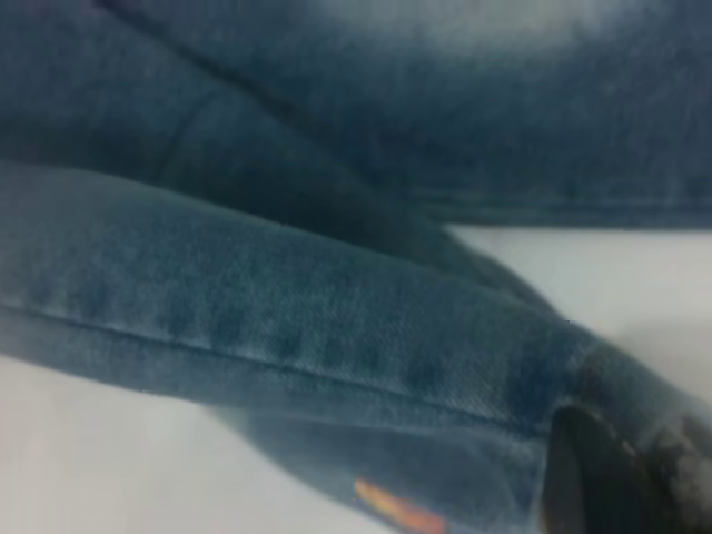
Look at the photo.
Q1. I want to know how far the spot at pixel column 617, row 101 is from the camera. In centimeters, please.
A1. 28.8

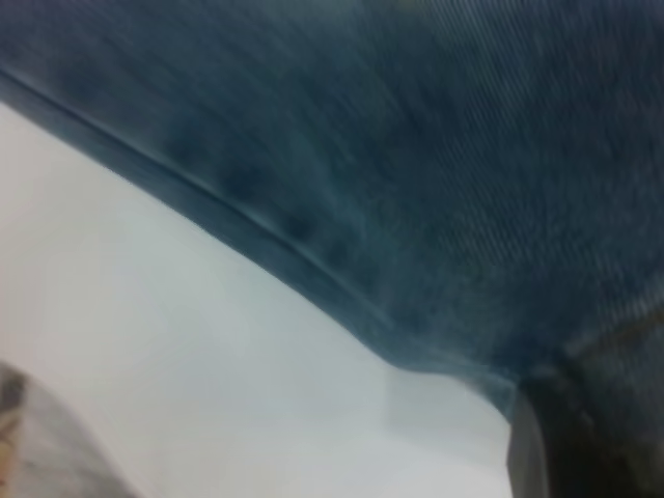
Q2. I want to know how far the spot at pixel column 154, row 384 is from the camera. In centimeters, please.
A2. 19.5

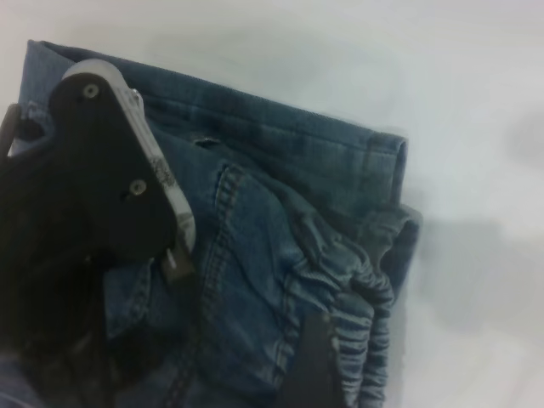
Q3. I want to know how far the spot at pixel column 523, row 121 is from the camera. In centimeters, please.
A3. 26.8

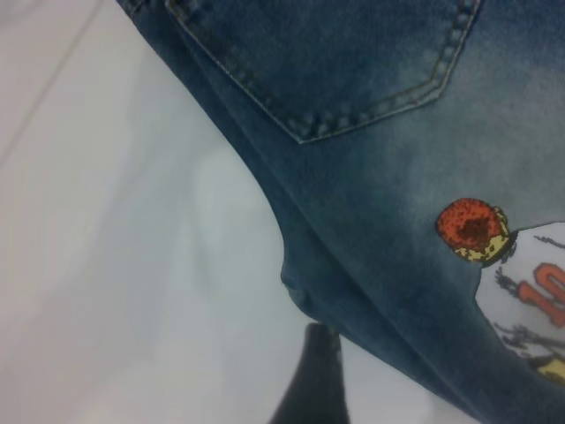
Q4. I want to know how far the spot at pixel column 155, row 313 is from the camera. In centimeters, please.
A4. 29.8

